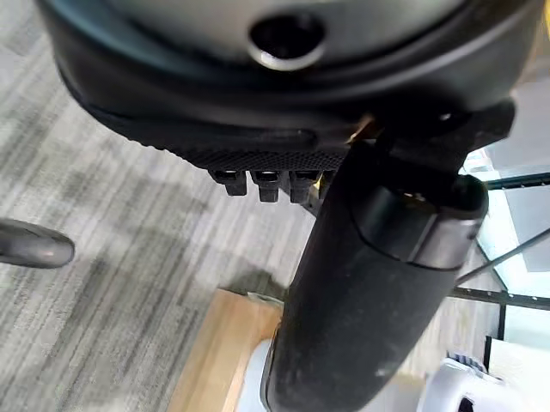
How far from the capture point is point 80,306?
476mm

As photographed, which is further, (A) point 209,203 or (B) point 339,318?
(A) point 209,203

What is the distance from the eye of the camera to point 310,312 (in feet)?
0.253

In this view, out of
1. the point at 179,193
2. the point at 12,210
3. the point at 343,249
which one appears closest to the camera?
the point at 343,249

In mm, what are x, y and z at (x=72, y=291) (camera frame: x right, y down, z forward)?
(-387, 130, 469)

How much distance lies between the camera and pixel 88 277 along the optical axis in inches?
19.03

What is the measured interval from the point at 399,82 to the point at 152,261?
0.593 meters

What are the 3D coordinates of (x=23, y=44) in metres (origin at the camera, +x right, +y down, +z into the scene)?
(-0.446, -0.298, 0.423)

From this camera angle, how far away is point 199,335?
584mm

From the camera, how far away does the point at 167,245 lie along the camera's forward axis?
0.563 meters

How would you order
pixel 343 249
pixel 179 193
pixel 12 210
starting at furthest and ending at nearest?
pixel 179 193 > pixel 12 210 > pixel 343 249

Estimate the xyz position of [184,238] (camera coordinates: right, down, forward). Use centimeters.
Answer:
(-23.2, 4.3, 58.6)

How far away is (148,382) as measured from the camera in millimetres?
542

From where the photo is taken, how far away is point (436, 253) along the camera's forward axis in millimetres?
62

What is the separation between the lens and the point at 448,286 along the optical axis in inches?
2.71

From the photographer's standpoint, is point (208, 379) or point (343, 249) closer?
point (343, 249)

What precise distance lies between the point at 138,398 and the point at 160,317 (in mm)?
163

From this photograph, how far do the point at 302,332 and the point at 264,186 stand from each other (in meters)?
0.102

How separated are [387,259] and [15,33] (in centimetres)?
67.6

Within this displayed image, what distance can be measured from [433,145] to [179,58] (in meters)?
0.057

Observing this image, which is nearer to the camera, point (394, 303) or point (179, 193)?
point (394, 303)

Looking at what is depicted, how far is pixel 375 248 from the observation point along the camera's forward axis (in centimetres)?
6.4

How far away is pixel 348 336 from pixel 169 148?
74 mm
